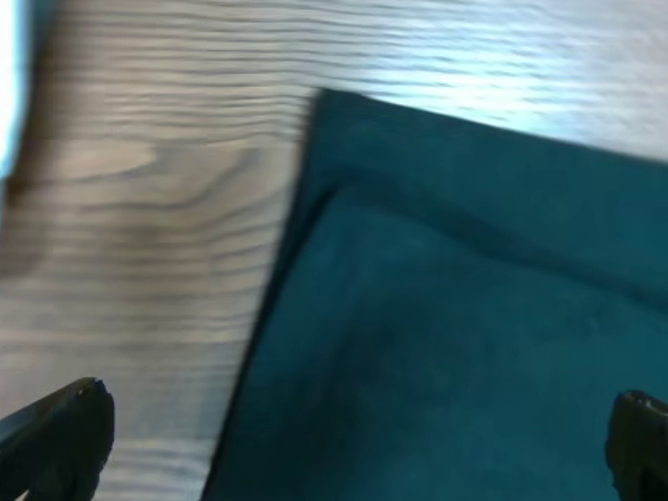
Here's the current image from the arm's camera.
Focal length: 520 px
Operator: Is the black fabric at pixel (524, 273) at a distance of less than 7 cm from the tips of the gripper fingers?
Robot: Nope.
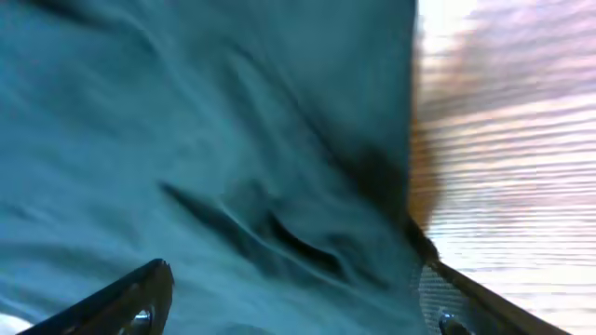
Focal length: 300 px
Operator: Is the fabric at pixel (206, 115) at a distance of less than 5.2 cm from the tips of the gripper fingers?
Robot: Nope.
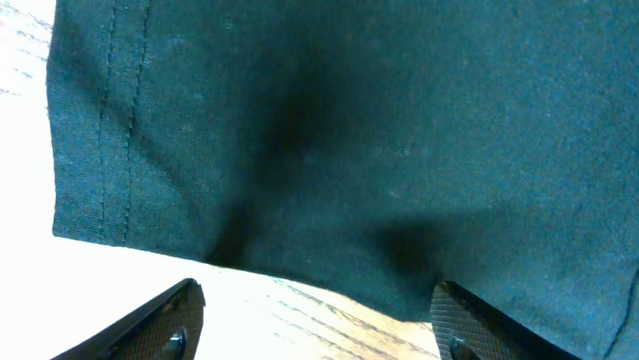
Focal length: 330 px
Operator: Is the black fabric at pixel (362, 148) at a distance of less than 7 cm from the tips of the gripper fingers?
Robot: Yep.
